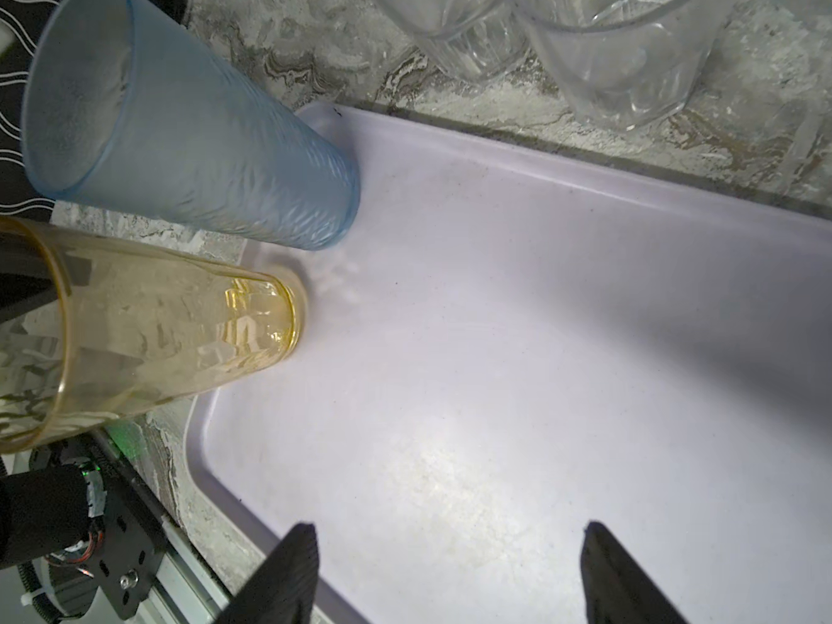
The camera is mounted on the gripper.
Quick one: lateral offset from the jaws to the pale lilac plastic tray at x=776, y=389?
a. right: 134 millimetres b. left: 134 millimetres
a. right: 134 millimetres
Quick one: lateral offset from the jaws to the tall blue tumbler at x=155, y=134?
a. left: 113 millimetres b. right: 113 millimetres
a. left: 113 millimetres
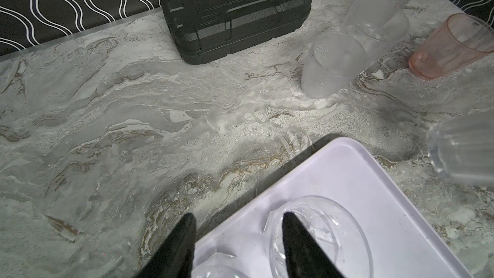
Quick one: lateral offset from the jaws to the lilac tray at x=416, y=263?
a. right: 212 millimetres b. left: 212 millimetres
a. right: 212 millimetres
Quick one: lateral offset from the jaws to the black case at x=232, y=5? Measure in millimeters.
Left: 12 millimetres.
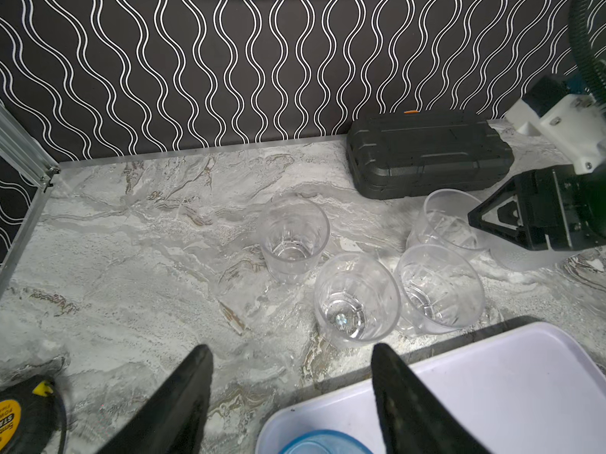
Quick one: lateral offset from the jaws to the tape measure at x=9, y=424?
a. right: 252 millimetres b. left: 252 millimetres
b. left: 252 millimetres
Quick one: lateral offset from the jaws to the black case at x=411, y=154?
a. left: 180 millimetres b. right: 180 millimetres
b. right: 180 millimetres
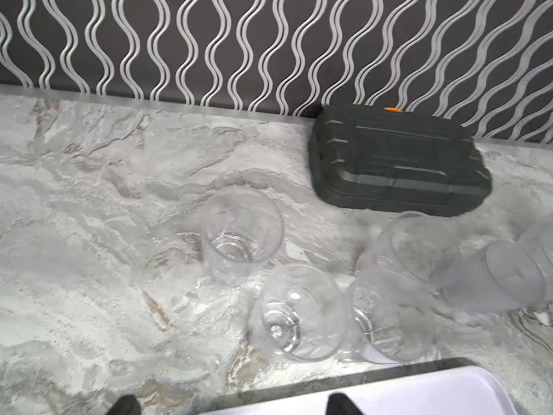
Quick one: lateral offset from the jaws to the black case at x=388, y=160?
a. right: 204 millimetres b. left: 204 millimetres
a. right: 204 millimetres
